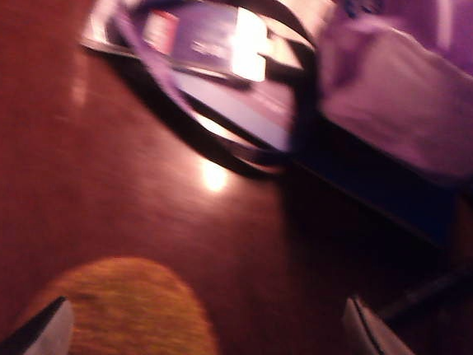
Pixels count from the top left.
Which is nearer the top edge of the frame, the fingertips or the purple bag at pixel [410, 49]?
The purple bag at pixel [410, 49]
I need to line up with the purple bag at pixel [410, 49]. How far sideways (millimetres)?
Right 80 millimetres
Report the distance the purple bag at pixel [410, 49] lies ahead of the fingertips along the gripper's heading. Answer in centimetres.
10.6 centimetres
